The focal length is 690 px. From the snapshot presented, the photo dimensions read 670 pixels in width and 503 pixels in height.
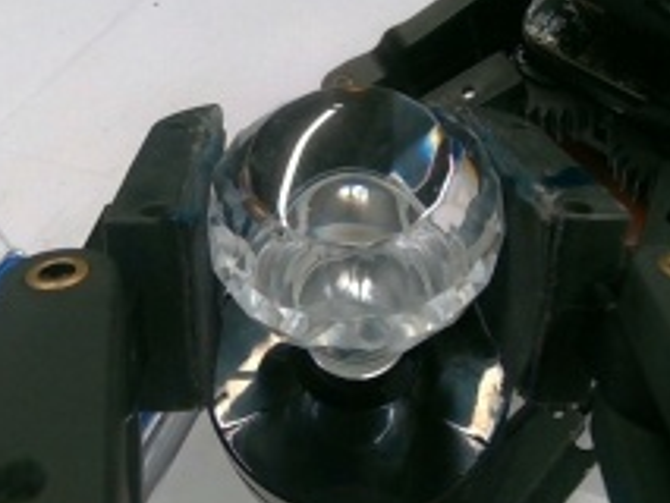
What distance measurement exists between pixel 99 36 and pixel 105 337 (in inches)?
14.62

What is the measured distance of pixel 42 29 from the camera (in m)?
0.40

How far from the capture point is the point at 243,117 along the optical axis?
0.34 meters

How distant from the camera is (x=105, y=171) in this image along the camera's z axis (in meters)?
0.31

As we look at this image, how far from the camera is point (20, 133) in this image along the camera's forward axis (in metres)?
0.33

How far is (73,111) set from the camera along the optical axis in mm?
342

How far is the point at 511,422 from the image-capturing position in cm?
11.2

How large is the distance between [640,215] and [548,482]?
0.06 meters

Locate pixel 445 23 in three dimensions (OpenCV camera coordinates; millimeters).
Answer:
(25, -52, 154)

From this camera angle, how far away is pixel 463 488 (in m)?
0.11

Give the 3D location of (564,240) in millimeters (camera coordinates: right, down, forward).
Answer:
(26, -1, 78)

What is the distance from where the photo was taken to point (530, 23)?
0.15m

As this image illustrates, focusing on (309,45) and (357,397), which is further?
(309,45)

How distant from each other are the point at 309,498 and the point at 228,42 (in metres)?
0.33

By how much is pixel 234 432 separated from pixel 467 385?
0.119 feet

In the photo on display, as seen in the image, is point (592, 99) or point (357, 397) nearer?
point (357, 397)

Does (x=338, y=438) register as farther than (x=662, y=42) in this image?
No
